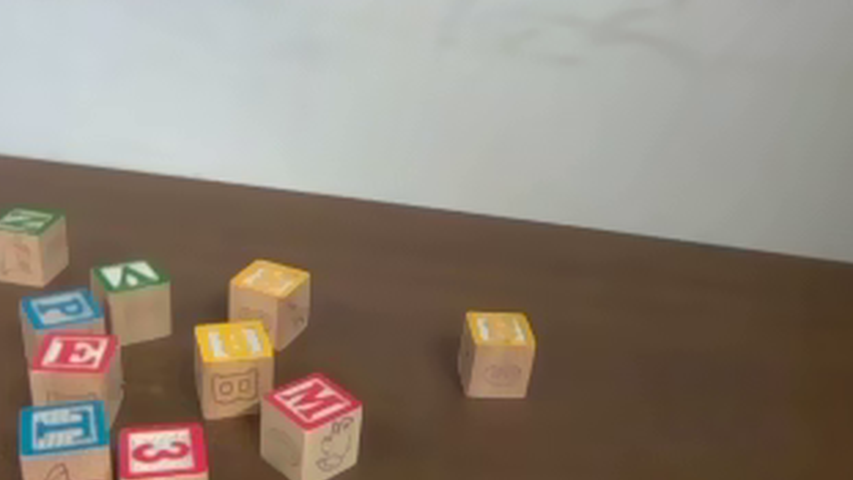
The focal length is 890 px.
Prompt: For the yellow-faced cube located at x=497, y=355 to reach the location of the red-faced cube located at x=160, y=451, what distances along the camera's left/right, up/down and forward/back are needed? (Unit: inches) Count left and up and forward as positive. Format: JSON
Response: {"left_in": 5.1, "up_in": -1.2, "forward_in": -3.8}

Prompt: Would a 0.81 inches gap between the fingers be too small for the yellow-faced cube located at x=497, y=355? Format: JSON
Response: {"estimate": true}

